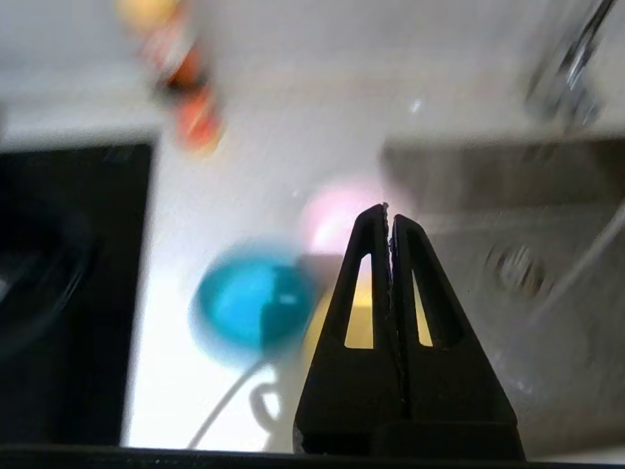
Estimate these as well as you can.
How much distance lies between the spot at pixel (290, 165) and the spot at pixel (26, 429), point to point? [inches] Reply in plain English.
distance from the spot at pixel (290, 165) to the spot at pixel (26, 429) is roughly 14.9 in
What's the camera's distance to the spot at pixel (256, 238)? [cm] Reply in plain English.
From the viewpoint of this photo, the spot at pixel (256, 238) is 48.9 cm away.
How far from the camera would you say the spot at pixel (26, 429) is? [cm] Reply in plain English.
The camera sees the spot at pixel (26, 429) at a depth of 39.3 cm.
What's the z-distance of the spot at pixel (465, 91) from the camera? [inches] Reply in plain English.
The spot at pixel (465, 91) lies at roughly 24.2 in from the camera.
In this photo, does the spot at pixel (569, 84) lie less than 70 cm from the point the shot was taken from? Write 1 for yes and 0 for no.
1
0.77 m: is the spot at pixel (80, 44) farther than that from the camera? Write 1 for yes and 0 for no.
0
